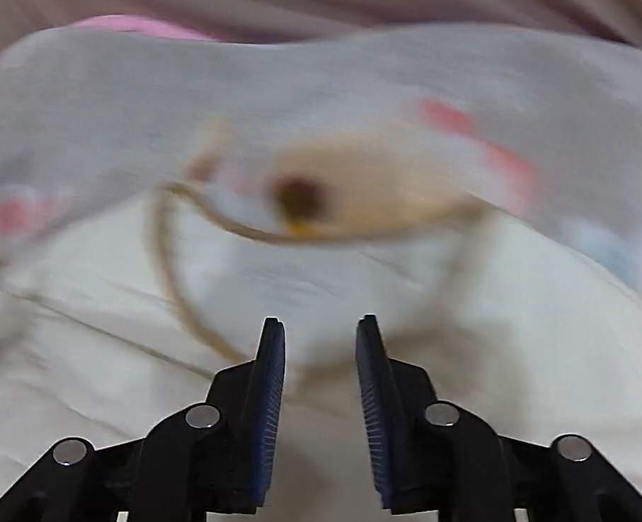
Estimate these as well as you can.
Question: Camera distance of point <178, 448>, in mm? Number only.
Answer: 70

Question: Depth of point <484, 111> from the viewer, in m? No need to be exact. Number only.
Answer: 0.24

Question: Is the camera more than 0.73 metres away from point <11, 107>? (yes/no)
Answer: No

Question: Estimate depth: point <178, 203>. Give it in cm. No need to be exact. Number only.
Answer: 27

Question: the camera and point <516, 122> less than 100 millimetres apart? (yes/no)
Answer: No

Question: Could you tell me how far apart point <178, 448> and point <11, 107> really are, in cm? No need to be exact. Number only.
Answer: 44

